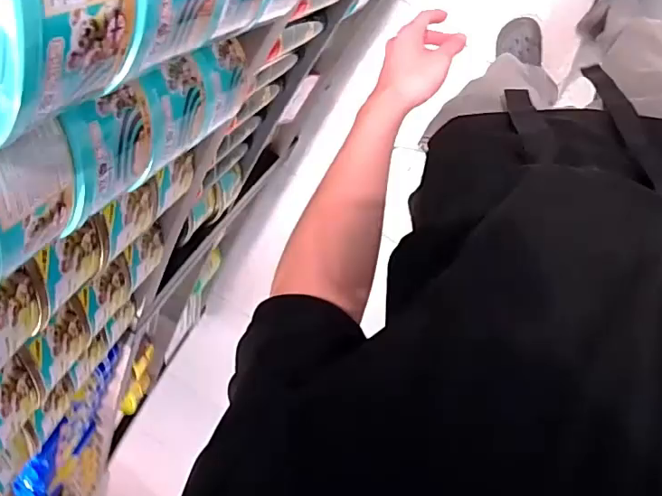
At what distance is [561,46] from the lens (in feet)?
4.10

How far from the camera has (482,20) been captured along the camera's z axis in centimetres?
129.0

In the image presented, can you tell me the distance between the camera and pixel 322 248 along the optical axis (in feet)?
1.55

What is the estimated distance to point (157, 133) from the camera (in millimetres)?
479

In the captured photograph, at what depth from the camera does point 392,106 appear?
0.52 meters

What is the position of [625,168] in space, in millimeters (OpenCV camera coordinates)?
(269, -70, 457)

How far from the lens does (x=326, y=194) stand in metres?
0.50

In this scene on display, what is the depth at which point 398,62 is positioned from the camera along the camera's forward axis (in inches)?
21.17

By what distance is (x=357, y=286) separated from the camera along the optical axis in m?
0.49

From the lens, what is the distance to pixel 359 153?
1.651ft
